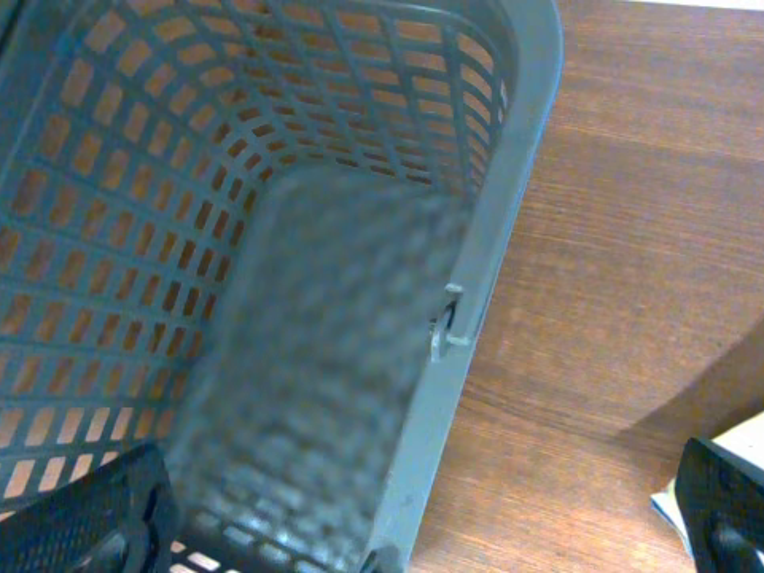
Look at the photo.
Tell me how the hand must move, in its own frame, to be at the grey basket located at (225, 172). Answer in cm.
left: 17.8, down: 3.7, forward: 38.4
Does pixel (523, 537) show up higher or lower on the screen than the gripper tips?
lower
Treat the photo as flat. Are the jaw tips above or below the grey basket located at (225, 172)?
below
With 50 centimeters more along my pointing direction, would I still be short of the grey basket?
no
